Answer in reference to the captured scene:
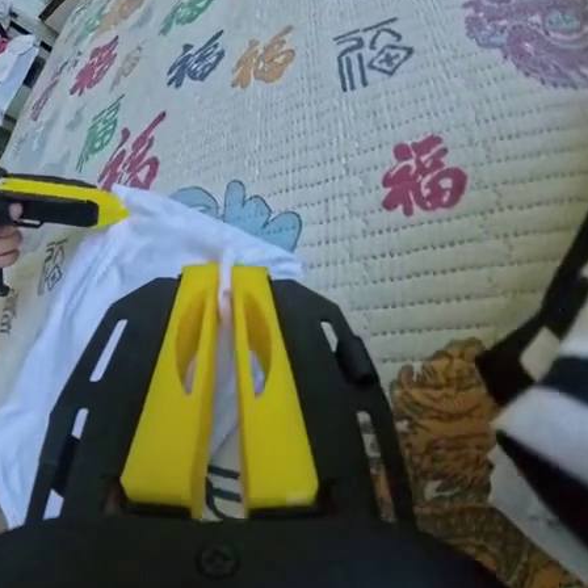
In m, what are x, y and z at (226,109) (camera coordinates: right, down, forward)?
(-0.056, -0.165, 0.301)

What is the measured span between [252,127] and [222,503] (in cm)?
27.6

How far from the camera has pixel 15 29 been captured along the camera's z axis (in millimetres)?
1375

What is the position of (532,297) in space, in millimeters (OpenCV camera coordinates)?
(118, 3, 165)

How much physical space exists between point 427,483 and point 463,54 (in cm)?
25.5

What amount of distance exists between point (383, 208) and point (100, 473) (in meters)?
0.197

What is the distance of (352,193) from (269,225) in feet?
0.194

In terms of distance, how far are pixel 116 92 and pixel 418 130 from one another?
0.447 metres

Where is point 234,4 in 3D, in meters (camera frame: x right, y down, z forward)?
(-0.056, -0.347, 0.356)

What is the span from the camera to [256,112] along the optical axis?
11.13 inches

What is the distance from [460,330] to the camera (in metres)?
0.176

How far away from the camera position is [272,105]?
0.276 m

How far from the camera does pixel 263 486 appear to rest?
0.202 ft

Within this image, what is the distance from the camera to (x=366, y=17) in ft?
0.830

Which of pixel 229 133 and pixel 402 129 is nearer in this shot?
pixel 402 129

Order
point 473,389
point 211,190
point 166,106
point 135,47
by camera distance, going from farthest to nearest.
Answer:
1. point 135,47
2. point 166,106
3. point 211,190
4. point 473,389

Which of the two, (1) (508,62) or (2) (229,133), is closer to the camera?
(1) (508,62)

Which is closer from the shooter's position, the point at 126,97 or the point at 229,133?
the point at 229,133

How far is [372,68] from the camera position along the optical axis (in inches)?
9.42

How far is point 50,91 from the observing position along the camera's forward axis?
0.677 metres

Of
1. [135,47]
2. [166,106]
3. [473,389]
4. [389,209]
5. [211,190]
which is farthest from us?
[135,47]

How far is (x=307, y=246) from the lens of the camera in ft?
0.750

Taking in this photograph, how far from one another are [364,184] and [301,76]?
0.122m
